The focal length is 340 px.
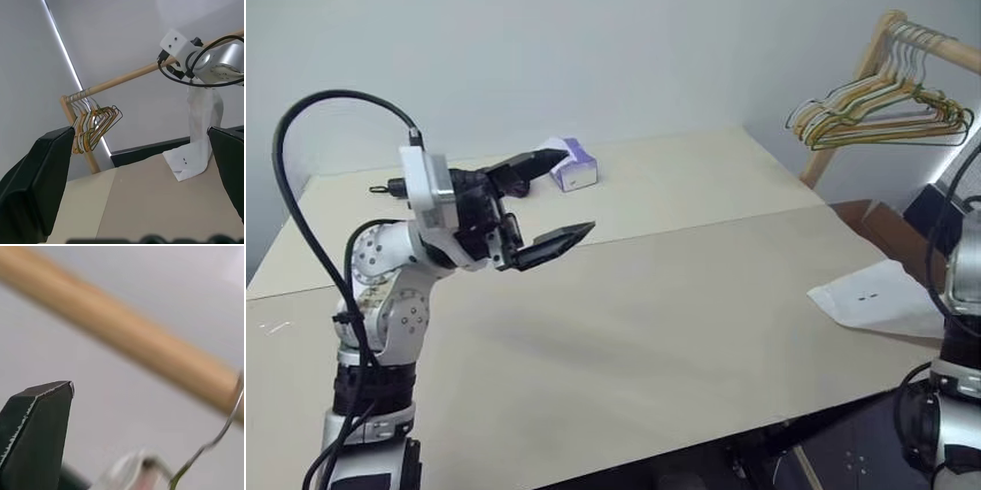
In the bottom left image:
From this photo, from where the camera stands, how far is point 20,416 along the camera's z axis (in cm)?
7.4

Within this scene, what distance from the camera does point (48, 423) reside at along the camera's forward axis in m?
0.085

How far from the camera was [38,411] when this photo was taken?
0.079 m

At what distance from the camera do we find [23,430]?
2.80 inches

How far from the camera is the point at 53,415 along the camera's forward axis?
0.089m

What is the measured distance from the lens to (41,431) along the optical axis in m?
0.080
